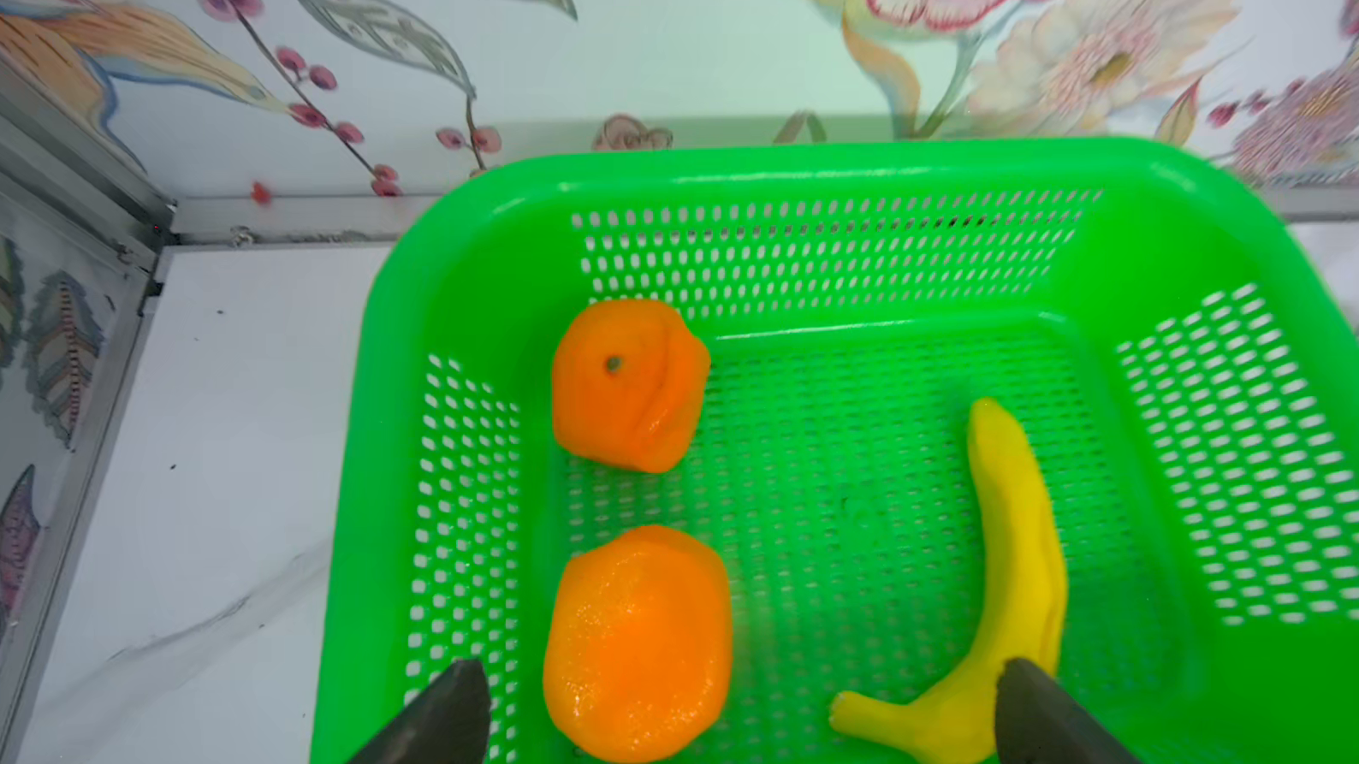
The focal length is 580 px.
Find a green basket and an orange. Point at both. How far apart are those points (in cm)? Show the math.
Green basket: pixel (1295, 648), depth: about 24.1 cm
Orange: pixel (639, 648), depth: about 20.0 cm
Difference in the image plane: about 26.8 cm
Depth difference = 24.1 - 20.0 = 4.1 cm
Total distance = sqrt(difference in the image plane^2 + depth difference^2) = sqrt(26.8^2 + 4.1^2) = 27.1 cm
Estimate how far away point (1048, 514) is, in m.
0.26
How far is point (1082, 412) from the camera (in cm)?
31.8
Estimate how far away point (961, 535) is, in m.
0.28
